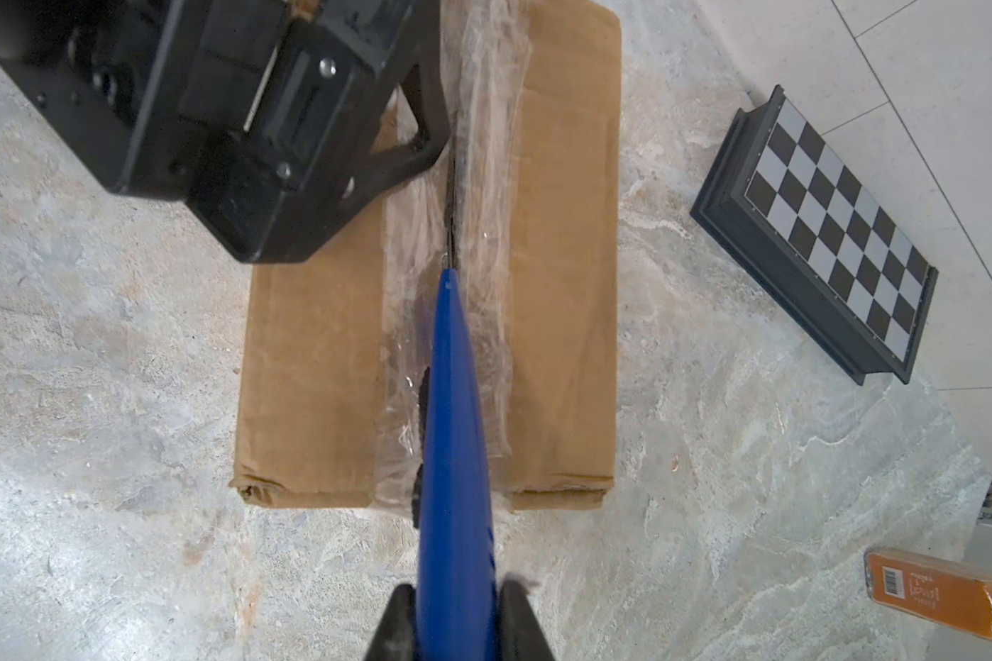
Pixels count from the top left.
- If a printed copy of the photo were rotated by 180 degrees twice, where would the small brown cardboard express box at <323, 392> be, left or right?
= left
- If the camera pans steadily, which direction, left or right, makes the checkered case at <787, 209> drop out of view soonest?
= left
